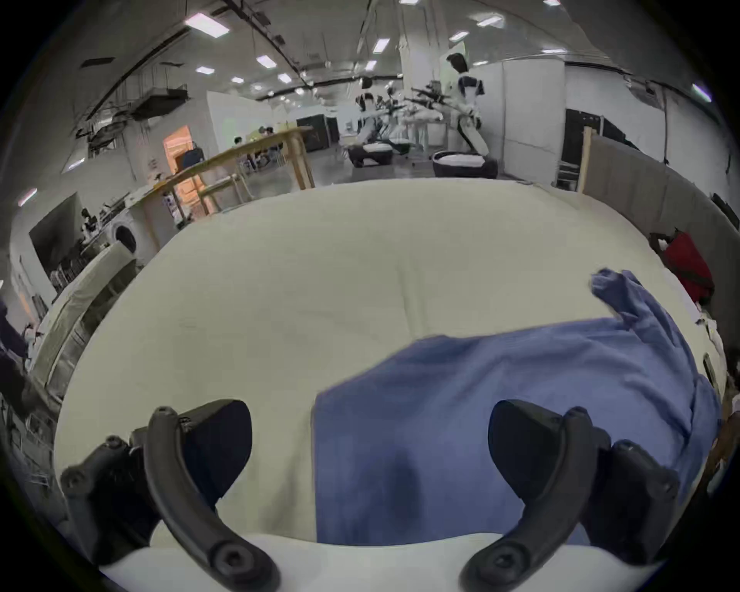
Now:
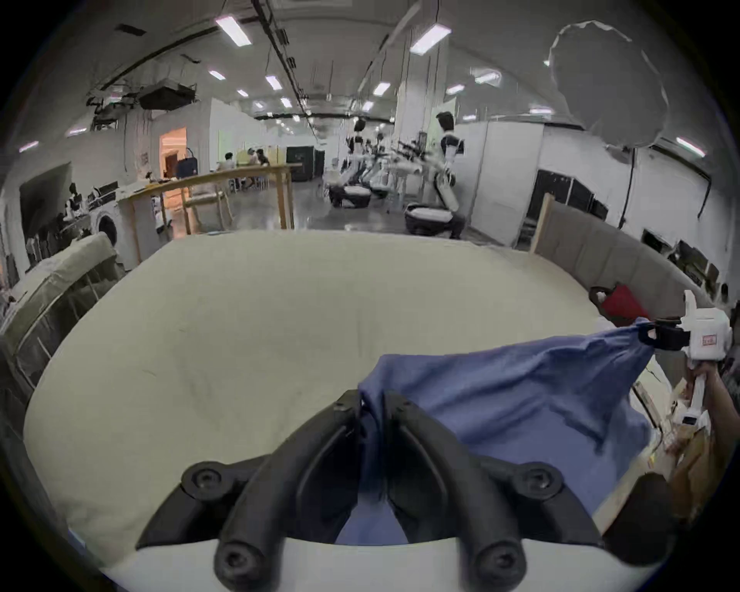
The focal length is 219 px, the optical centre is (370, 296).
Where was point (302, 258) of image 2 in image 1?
[321, 214]
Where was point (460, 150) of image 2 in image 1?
[480, 91]
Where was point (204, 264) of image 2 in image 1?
[209, 245]
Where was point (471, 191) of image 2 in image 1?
[499, 136]
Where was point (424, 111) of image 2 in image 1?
[432, 61]
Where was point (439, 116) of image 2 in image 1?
[450, 58]
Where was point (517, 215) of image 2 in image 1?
[552, 156]
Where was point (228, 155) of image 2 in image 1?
[237, 140]
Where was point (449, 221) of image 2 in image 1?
[481, 165]
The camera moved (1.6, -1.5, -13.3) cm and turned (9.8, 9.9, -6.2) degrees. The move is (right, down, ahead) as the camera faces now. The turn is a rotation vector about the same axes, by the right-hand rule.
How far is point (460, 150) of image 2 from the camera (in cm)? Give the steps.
In image 1: (480, 91)
Lens distortion: too large to triangulate
Depth by eye ~ 197.2 cm
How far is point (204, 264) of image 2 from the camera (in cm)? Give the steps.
In image 1: (209, 245)
Lens distortion: too large to triangulate
Depth by eye ~ 58.1 cm
